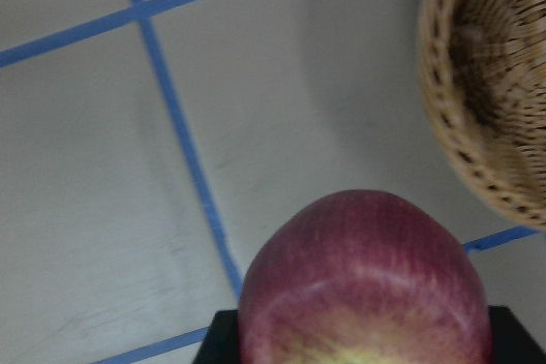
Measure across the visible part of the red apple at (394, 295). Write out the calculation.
Actual span ≈ 6.7 cm
Endpoints: (241, 295), (484, 295)
Span in the image = 484 − 241 = 243 px
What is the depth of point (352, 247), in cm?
12.5
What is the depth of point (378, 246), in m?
0.125
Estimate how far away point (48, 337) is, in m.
0.363
